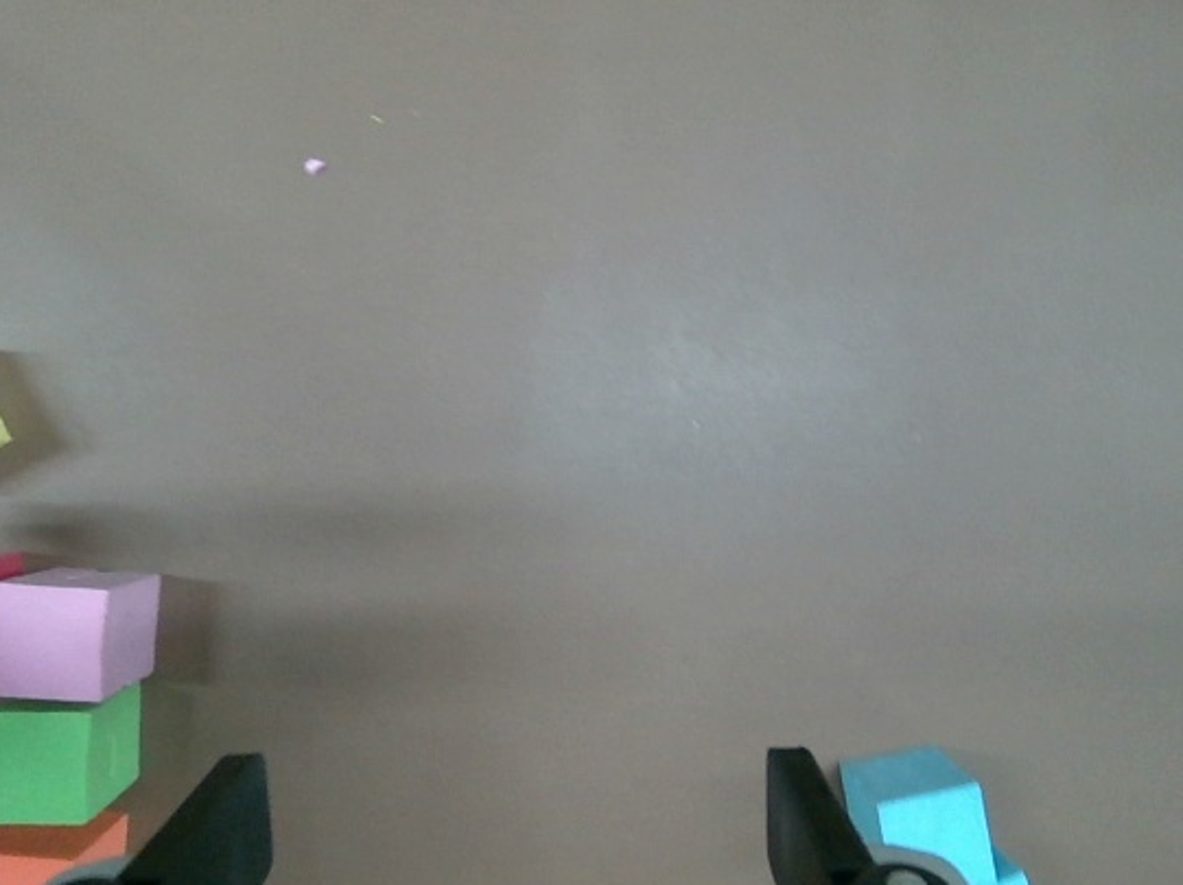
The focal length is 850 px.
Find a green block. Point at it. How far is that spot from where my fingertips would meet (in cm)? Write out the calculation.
Where the fingertips would meet: at (520, 761), depth: about 16.4 cm
Green block: at (53, 761), depth: about 43.5 cm
Forward = object depth - fingertip depth = 43.5 - 16.4 = 27.1 cm
Right of the fingertips: about -26.0 cm
Down from the fingertips: about 10.0 cm
Total distance = sqrt(forward^2 + right^2 + down^2) = sqrt(27.1^2 + (-26.0)^2 + 10.0^2) = 38.9 cm
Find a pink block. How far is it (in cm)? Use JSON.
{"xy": [73, 634], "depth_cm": 43.2}
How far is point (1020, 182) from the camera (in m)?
0.515
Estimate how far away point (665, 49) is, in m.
0.503
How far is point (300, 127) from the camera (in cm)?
49.4
